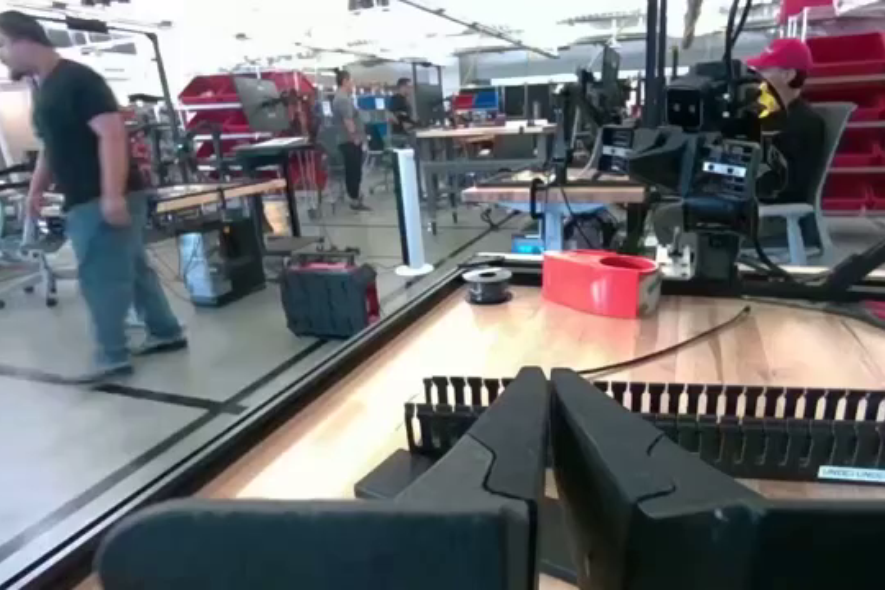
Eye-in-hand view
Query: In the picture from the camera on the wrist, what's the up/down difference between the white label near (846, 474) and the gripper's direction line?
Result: Down by 17.7 cm
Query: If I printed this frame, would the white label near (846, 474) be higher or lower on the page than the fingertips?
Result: Lower
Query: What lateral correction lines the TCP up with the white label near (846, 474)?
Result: Right by 22.2 cm
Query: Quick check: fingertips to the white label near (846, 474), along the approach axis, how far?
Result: 19.8 cm
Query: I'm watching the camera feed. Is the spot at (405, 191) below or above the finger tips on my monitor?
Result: Above
